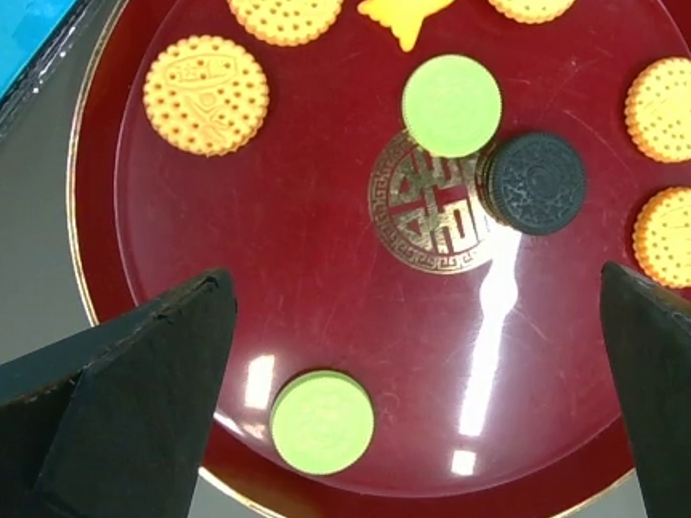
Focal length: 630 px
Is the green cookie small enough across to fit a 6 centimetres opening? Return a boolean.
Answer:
true
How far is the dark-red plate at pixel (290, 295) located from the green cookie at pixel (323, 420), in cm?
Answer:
6 centimetres
